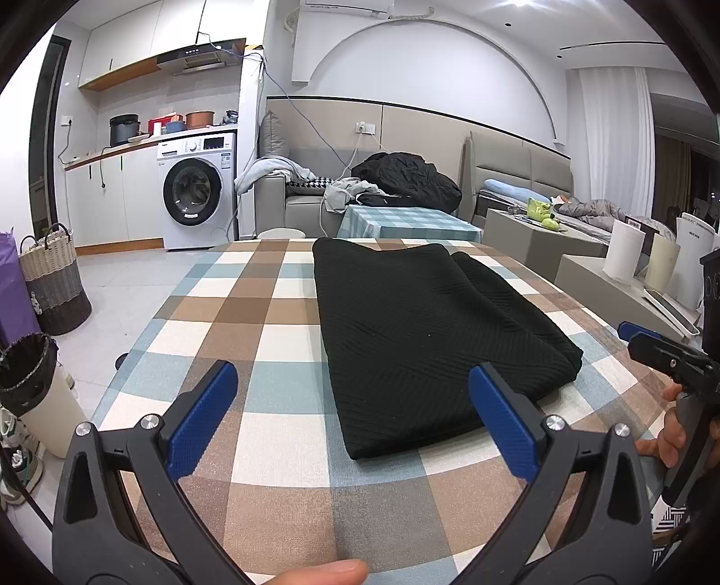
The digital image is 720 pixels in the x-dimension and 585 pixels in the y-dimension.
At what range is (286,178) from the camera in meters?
1.88

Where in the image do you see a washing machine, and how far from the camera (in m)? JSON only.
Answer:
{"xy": [197, 189], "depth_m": 1.879}

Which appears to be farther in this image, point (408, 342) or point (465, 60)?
point (465, 60)

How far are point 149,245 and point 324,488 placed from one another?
8.444ft

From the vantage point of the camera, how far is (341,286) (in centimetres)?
41.2

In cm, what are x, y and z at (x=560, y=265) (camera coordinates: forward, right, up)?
(57.2, 54.4, 4.5)

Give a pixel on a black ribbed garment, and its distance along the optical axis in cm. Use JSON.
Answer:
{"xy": [405, 332], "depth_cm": 31.6}

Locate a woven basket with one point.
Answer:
[54,279]

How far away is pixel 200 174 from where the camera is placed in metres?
1.79

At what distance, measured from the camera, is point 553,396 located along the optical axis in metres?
0.23

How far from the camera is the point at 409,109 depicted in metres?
2.47

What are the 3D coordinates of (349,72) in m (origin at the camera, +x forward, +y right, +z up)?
(2.230, -0.020, 2.131)

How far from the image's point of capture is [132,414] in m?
0.18

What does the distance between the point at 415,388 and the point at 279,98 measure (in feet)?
9.23

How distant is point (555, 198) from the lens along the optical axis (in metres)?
2.47

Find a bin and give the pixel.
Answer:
[35,395]

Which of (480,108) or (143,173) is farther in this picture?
(480,108)

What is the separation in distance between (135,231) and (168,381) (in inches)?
96.34

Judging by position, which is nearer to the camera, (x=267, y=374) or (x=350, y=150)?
(x=267, y=374)

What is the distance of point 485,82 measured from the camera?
2296mm

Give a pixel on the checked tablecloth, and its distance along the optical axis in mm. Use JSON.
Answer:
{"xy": [270, 315], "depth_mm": 365}

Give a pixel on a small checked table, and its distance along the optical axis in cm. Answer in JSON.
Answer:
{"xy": [405, 222], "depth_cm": 145.7}

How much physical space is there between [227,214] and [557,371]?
7.343 feet
